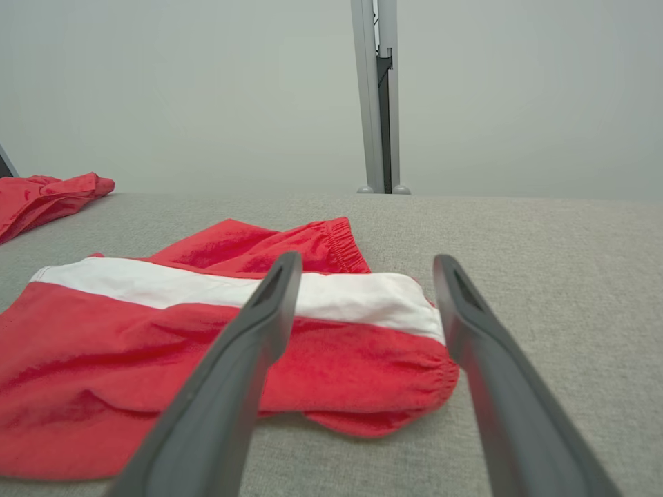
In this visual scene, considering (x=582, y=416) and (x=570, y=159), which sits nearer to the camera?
(x=582, y=416)

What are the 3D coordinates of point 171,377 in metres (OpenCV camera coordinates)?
(-0.082, 0.066, 0.182)

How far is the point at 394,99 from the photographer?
2.002 ft

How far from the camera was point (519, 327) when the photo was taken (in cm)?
20.0

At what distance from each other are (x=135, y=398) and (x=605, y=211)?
1.348 feet

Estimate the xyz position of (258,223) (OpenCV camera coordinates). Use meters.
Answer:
(-0.078, -0.027, 0.374)

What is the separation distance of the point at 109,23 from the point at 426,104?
64.3cm

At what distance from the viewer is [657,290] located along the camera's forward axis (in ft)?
0.68

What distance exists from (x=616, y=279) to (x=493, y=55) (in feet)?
1.51

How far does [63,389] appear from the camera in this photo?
0.583 ft

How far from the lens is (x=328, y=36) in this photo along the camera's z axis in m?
0.59

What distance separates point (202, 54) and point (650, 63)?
0.78 m

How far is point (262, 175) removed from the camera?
0.77m

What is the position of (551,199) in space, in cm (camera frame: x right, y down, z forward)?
(24.6, -5.5, 35.0)

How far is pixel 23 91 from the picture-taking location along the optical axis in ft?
2.73

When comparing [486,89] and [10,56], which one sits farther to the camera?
[10,56]

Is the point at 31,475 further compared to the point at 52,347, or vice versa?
the point at 52,347

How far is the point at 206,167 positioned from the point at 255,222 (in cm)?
49.9

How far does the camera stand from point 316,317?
0.552 ft

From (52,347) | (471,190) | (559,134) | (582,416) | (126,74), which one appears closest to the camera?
(582,416)

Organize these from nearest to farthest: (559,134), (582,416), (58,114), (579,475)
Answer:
(579,475)
(582,416)
(559,134)
(58,114)

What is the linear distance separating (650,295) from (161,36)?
2.771ft

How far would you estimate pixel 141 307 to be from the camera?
210mm
